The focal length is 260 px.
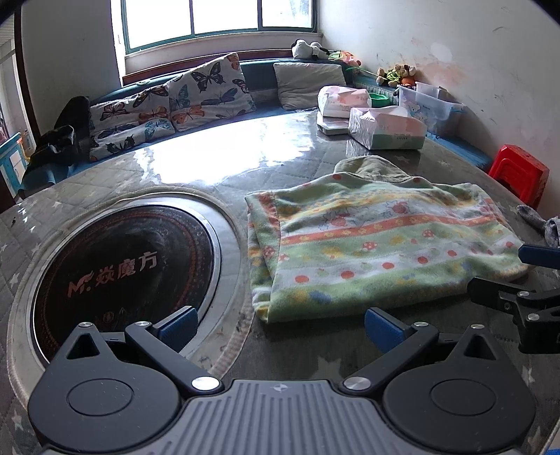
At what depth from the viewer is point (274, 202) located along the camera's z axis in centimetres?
25.0

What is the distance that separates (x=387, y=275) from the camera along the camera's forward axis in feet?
0.595

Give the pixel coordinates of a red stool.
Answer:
(518, 175)

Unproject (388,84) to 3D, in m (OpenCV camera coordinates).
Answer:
(0.824, -1.253, 1.614)

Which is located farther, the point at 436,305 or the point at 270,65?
the point at 270,65

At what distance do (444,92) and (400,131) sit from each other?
4.643 feet

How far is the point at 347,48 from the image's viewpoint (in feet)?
6.353

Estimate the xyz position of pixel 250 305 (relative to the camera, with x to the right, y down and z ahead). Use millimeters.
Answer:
(-24, 45, 190)

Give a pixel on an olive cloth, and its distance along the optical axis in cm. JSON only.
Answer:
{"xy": [371, 166], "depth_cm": 30.3}

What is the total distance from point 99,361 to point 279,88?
2.048 meters

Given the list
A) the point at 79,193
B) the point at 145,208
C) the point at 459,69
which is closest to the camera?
the point at 145,208

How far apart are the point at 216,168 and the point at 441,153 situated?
0.411 m

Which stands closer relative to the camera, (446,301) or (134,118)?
(446,301)

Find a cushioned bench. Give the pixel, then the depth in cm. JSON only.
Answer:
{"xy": [264, 111], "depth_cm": 163.9}

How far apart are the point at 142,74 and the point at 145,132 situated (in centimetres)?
76.5

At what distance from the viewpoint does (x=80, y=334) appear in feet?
0.238

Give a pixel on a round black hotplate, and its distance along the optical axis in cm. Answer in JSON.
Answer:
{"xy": [123, 270], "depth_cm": 22.2}

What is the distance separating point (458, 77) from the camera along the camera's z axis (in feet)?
3.772

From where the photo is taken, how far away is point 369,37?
1647 millimetres

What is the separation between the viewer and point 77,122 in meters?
1.154

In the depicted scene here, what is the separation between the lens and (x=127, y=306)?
19.2 cm
